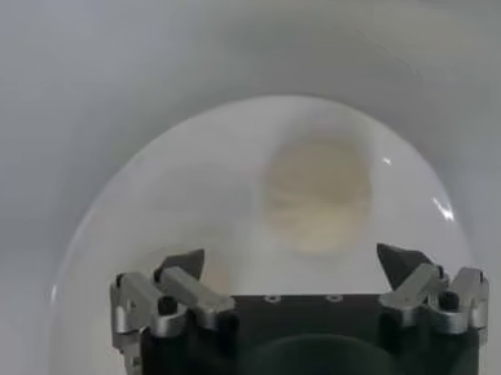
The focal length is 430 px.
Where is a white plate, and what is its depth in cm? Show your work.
Position in the image: (180, 203)
Edges: (56, 286), (422, 159)
Span in pixels = sqrt((422 - 56)^2 + (286 - 159)^2) = 387 px
Physical span ≈ 27.0 cm
Depth = focal length * physical span / span in pixels = 430 * 27.0 / 387 = 30.0 cm
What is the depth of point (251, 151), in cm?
30.0
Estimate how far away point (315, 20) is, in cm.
33.0
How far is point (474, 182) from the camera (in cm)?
37.2
